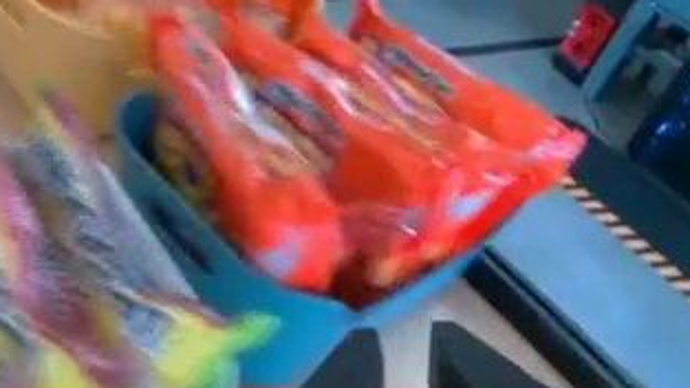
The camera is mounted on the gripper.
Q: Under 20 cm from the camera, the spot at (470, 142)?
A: no
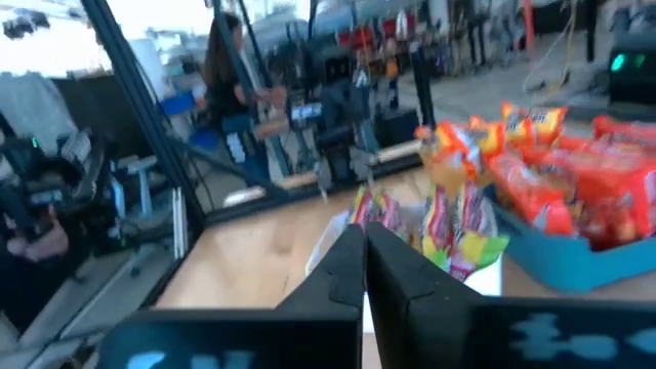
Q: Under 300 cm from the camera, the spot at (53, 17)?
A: no
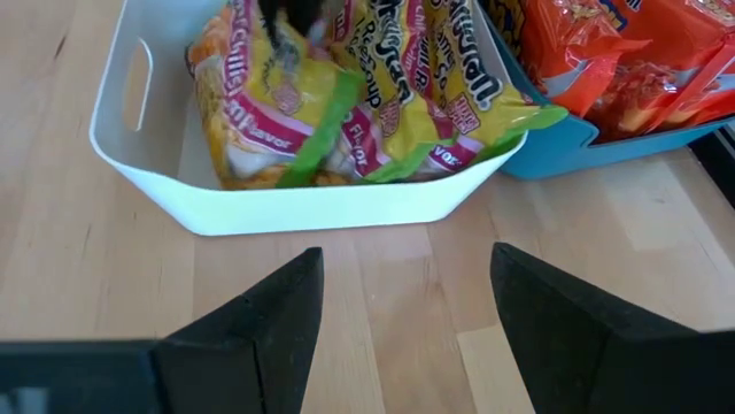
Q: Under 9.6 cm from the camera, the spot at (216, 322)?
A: yes
